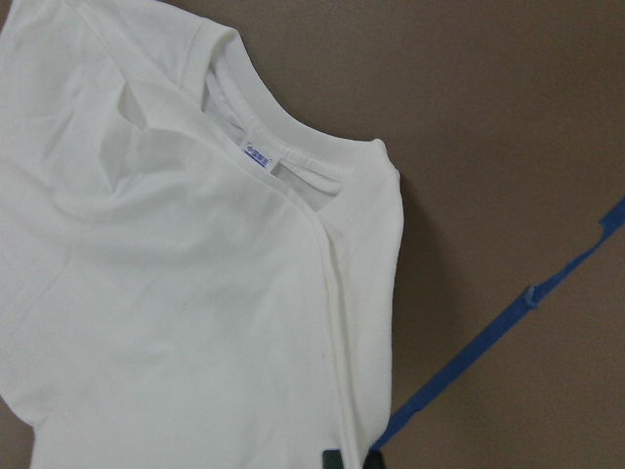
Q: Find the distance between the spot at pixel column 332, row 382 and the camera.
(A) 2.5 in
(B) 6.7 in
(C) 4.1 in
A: B
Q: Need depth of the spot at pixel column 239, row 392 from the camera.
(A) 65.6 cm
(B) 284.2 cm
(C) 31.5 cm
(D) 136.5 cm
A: C
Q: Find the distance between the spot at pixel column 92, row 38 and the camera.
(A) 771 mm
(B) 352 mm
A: B
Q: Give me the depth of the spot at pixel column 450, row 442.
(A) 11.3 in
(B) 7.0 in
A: A
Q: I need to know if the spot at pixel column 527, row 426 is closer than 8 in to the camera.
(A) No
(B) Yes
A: A
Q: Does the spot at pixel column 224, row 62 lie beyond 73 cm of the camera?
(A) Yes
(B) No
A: B
